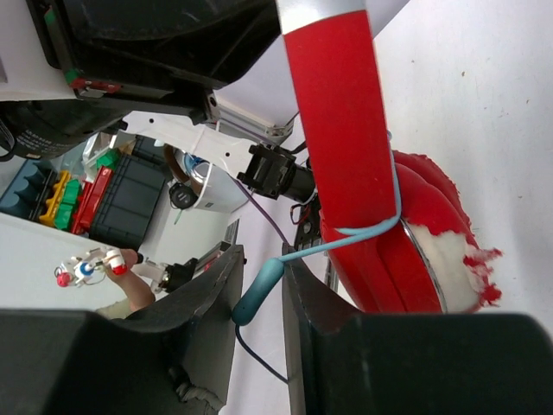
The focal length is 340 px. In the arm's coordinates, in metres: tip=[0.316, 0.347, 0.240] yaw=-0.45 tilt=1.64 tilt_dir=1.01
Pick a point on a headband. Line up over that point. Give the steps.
Headband: at (337, 112)
Going straight down, the gripper lands at: (540, 361)
Gap right in the picture ≈ 0.071 m, after correcting for the viewing angle (in raw pixels, the point is left of the landing spot)
Gap up in the picture ≈ -0.006 m, after correcting for the viewing angle (in raw pixels, the point is above the landing spot)
Picture right, in the arm's axes = (cos(yaw), sin(yaw)) = (cos(-0.45), sin(-0.45)) = (0.900, -0.435)
Picture up, in the arm's axes = (-sin(yaw), cos(yaw)) = (0.435, 0.900)
Move = gap right × picture right + gap up × picture up = 0.071 × (0.900, -0.435) + (-0.006) × (0.435, 0.900) = (0.061, -0.036) m
New position = tip + move = (0.316, 0.347) + (0.061, -0.036) = (0.377, 0.311) m
Distance to move = √(0.061² + (-0.036)²) = 0.071 m
Already lined up (within 0.02 m)? 0.071 ≥ 0.02, so no
